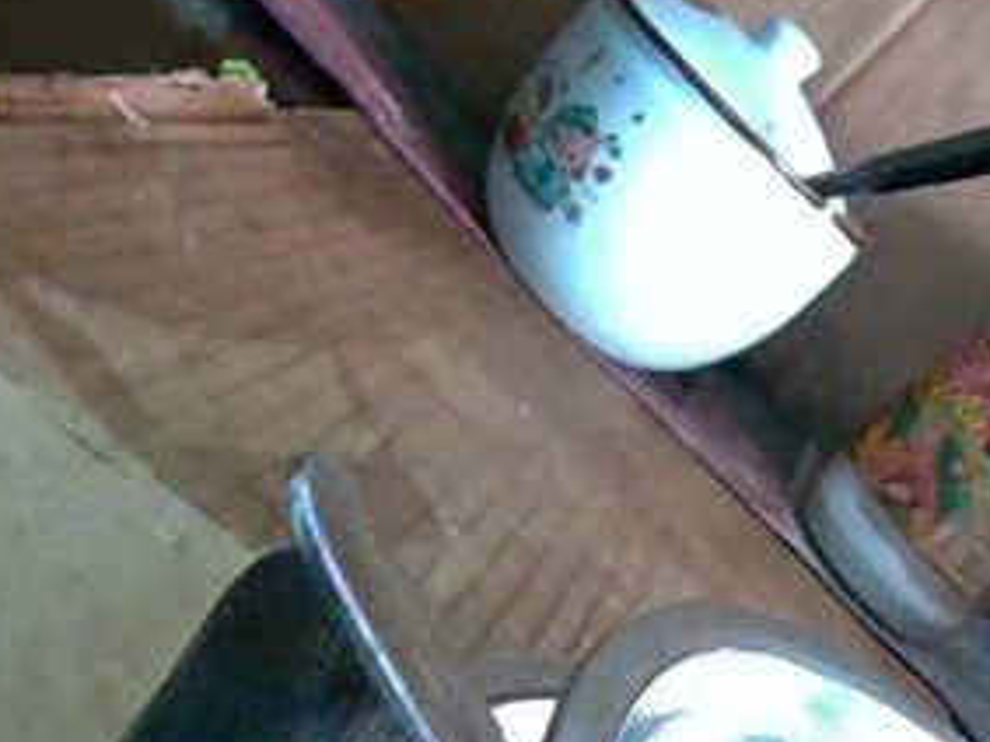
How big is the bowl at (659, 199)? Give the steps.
Physical size ≈ 12.3 cm
Opposite edges: (559, 318), (799, 34)
Size in the image = sqrt((799 - 559)^2 + (318 - 34)^2) = 372 px
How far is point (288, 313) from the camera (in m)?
0.300
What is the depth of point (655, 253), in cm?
42.5
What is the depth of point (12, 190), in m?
0.244
